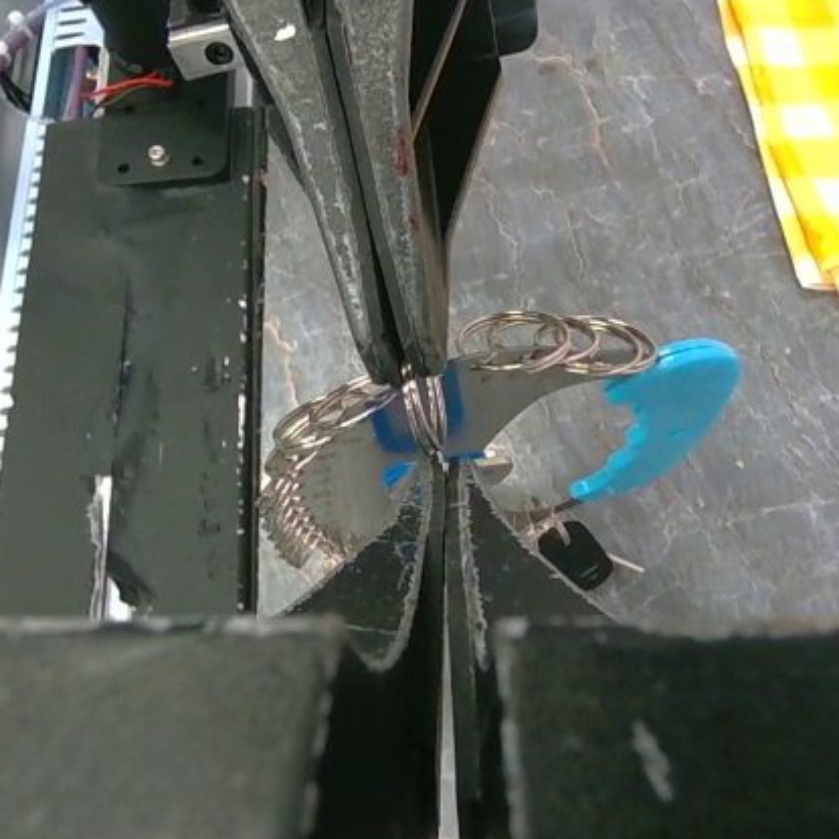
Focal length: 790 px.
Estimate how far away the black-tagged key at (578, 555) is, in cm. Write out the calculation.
Physical span ≈ 3.0 cm
Edges: (553, 530), (604, 581)
Apparent span = √((604 - 553)² + (581 - 530)²) = 72 px
Depth = focal length × physical span / apparent span = 790 × 3.0 / 72 = 32.9 cm
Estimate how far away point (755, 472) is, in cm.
35.3
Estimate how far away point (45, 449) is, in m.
0.367
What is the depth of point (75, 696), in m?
0.033
